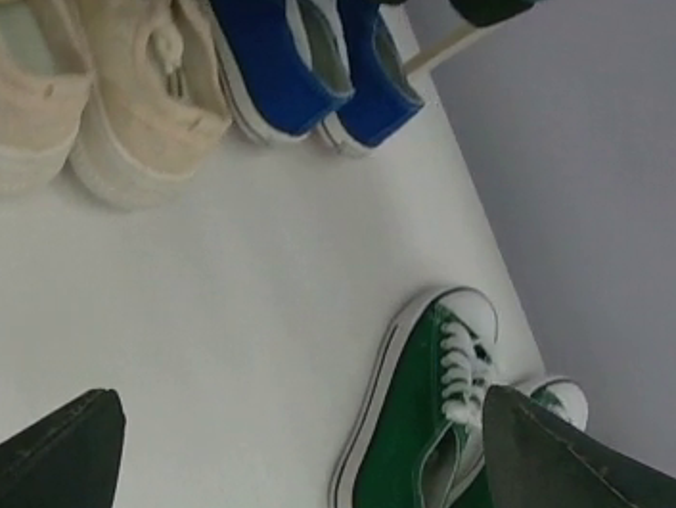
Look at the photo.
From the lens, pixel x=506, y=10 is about 468 mm away.
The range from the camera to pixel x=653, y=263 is 738 mm.
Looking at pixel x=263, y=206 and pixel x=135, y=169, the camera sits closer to pixel x=135, y=169.
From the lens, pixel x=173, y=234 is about 509 mm away.
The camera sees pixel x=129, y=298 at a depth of 469 mm.
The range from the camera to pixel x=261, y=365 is 525 mm.
